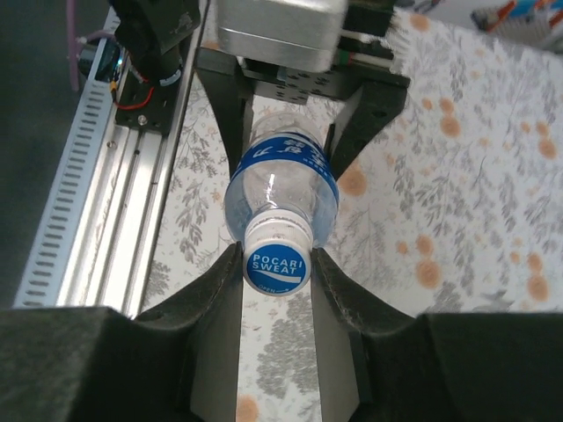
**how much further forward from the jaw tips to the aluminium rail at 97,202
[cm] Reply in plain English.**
The aluminium rail at 97,202 lies ahead of the gripper tips, along the gripper axis, by 19.9 cm.

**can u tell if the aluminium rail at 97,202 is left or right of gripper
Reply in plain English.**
Measured against the claw, the aluminium rail at 97,202 lies left.

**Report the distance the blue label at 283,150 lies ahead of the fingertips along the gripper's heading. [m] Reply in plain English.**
The approach-axis offset between the TCP and the blue label at 283,150 is 0.058 m.

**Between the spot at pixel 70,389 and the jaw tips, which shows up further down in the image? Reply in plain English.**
The spot at pixel 70,389 is further down in the image.

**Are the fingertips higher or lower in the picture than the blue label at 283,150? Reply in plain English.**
The fingertips are lower in the picture.

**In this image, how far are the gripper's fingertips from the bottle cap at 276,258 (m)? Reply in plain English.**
The distance separating the bottle cap at 276,258 from the fingertips is 0.010 m.

